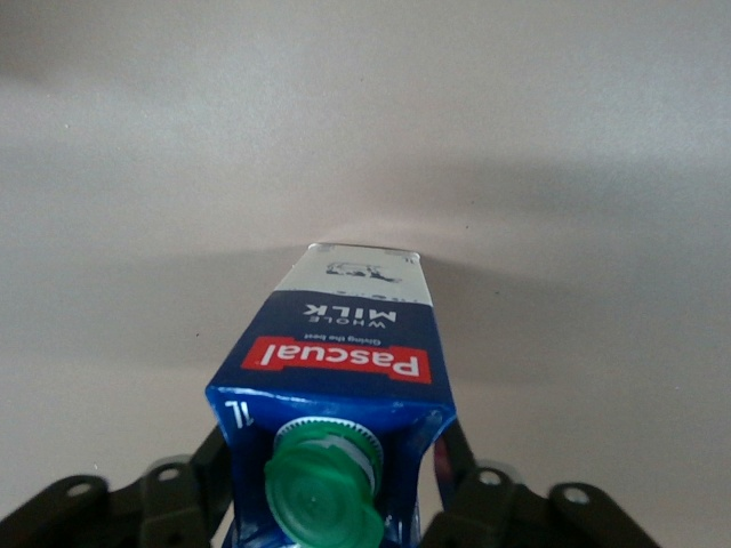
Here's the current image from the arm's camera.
> What is the depth value of the spot at (264,482)?
12.1 centimeters
> Is it the case that the spot at (134,176) is closer to the camera than the milk at (342,341)?
no
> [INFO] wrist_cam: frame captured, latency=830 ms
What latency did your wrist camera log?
830 ms
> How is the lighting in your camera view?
The lighting is rather dim, with soft shadows on the pale surface.
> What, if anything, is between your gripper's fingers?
A blue and white Pascual whole milk carton with a green cap is between my fingers.
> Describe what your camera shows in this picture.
A blue and white carton of Pascual whole milk with a green cap is seen from above between two black gripper fingers, against a plain pale surface.
